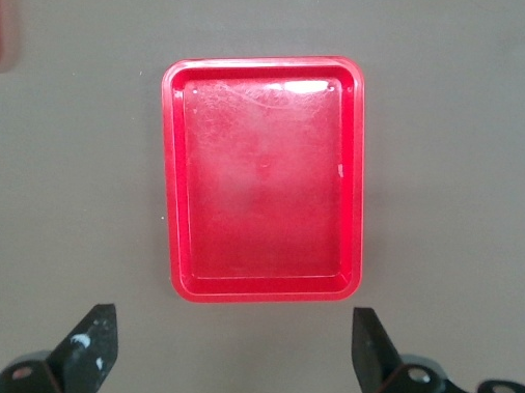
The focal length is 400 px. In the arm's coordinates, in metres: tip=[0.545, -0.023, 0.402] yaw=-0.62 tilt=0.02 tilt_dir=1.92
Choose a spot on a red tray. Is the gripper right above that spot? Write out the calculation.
Red tray: pixel (264, 134)
Going straight down, the gripper lands at: (259, 181)
Gap right in the picture ≈ 0.007 m
Gap up in the picture ≈ 0.066 m
Picture right, in the arm's axes = (cos(yaw), sin(yaw)) = (cos(-0.62), sin(-0.62)) = (0.814, -0.581)
Picture up, in the arm's axes = (-sin(yaw), cos(yaw)) = (0.581, 0.814)
Move = gap right × picture right + gap up × picture up = 0.007 × (0.814, -0.581) + 0.066 × (0.581, 0.814) = (0.044, 0.050) m
Target = tip + move = (0.545, -0.023) + (0.044, 0.050) = (0.589, 0.027) m
Length of the move = √(0.044² + 0.050²) = 0.067 m
Lined up (within 0.02 m)? 0.067 ≥ 0.02, so no
